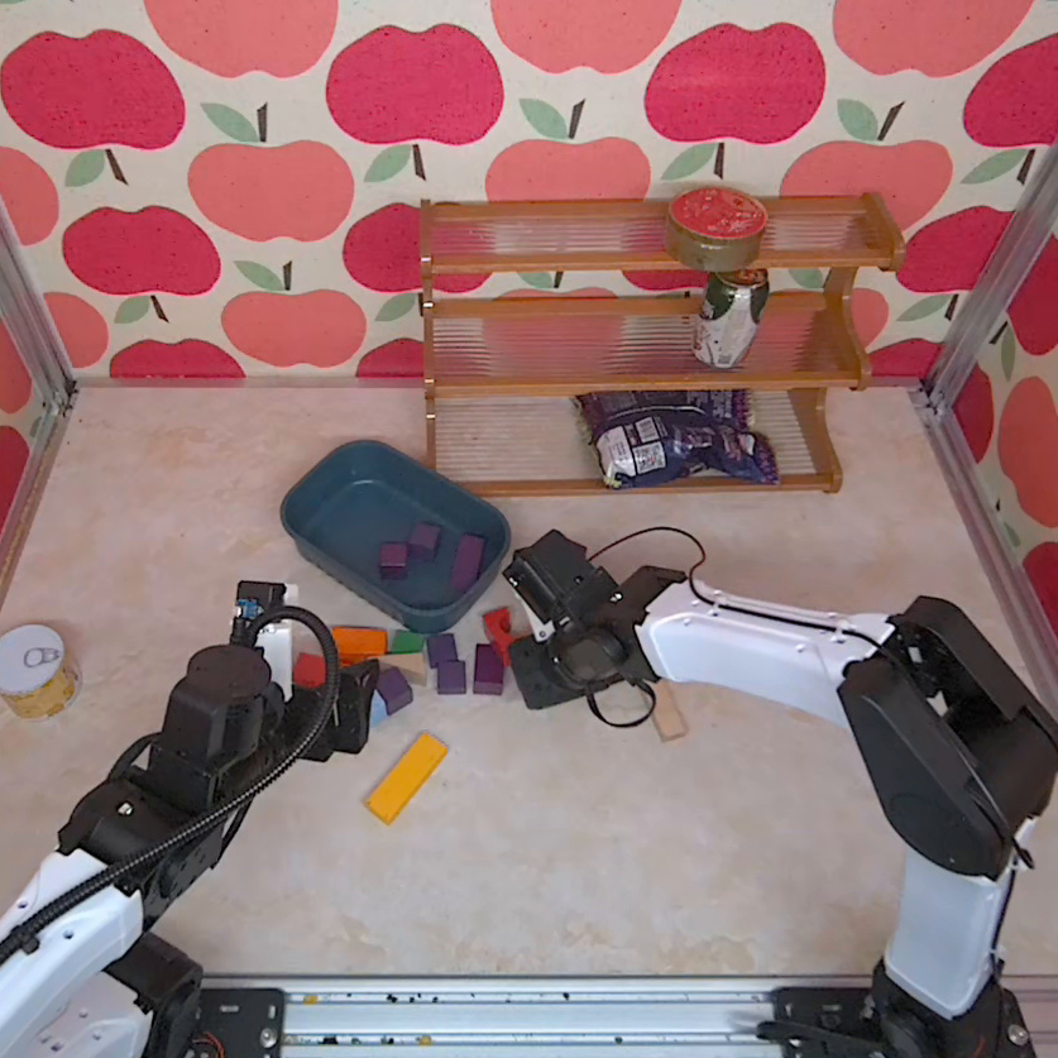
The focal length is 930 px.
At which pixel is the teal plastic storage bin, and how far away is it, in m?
(374, 518), 1.087 m
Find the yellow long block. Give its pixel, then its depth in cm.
(406, 780), 89.2 cm
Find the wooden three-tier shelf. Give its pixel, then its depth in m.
(575, 346), 1.220 m
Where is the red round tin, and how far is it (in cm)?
(713, 229), 91.2 cm
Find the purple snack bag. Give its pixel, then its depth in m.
(638, 437), 1.073 m
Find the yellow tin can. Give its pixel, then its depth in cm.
(30, 664), 91.2 cm
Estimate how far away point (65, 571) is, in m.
1.063
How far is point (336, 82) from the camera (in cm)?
96.6
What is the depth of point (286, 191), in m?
1.058
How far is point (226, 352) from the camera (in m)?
1.235
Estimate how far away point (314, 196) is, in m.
1.059
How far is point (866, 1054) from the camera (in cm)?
74.4
